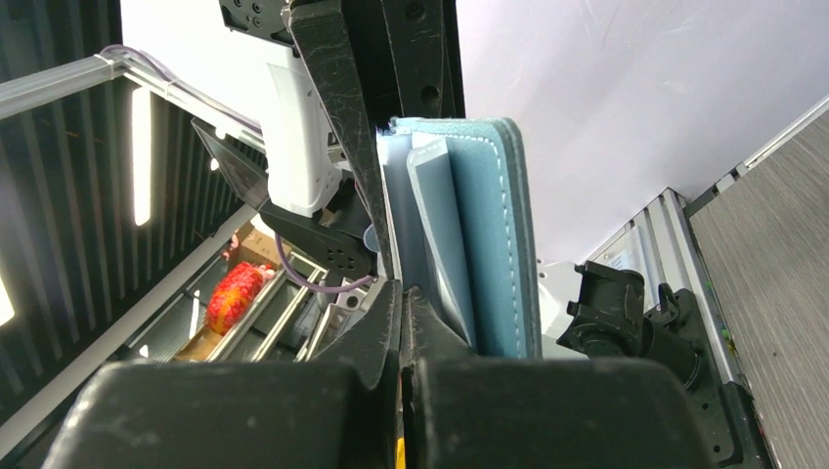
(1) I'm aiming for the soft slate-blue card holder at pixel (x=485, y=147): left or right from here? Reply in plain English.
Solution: Relative to my fingers, the soft slate-blue card holder at pixel (x=485, y=147) is on my right.
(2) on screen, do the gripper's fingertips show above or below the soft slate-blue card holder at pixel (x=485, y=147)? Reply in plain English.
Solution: The gripper's fingertips appear below the soft slate-blue card holder at pixel (x=485, y=147) in the image.
